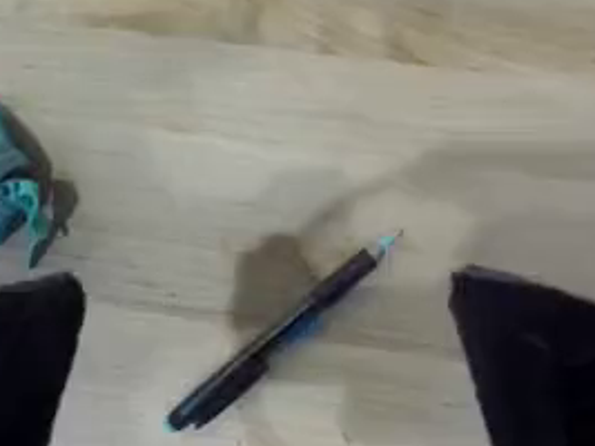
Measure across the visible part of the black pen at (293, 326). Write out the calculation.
Real span: about 13.9 cm
Endpoints: (174, 429), (393, 242)
Span in pixels = sqrt((393 - 174)^2 + (429 - 242)^2) = 288 px
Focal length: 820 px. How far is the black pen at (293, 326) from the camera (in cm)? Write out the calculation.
Depth = focal length * real span / span in pixels = 820 * 13.9 / 288 = 39.6 cm
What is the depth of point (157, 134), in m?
0.404
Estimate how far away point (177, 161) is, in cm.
40.2
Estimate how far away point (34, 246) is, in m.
0.404
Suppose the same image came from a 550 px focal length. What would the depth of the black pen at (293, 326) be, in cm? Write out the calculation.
Depth = focal length * real span / span in pixels = 550 * 13.9 / 288 = 26.5 cm
